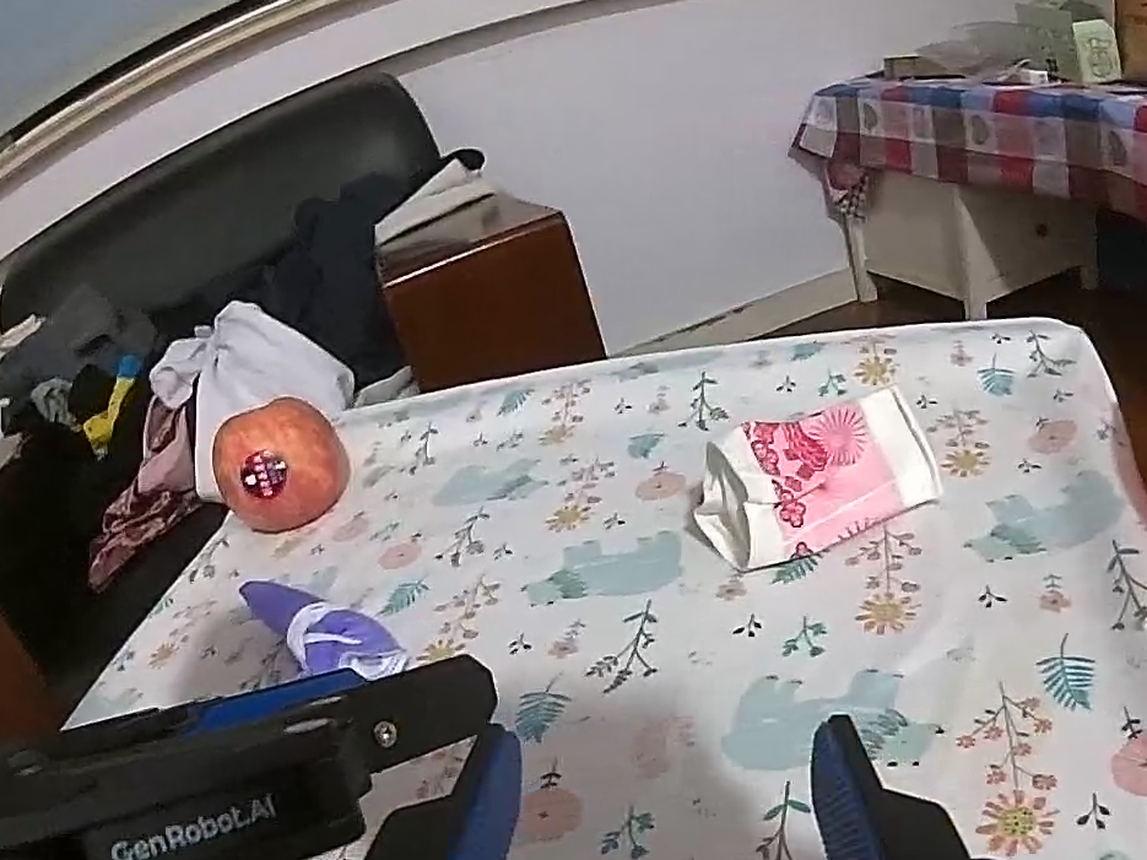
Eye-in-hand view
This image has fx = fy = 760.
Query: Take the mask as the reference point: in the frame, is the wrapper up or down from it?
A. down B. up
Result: B.
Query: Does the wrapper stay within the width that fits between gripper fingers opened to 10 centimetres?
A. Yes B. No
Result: A.
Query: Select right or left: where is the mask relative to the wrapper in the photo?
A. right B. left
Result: B.
